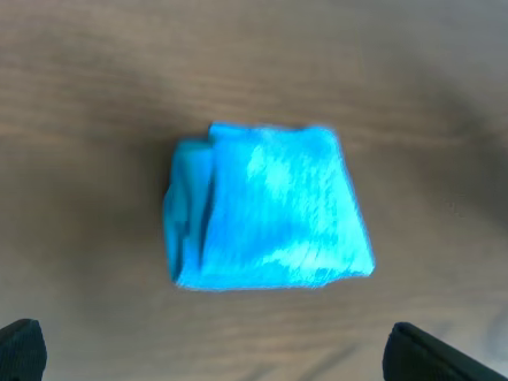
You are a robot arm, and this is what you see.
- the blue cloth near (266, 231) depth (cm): 27.1
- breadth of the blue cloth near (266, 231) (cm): 15.0
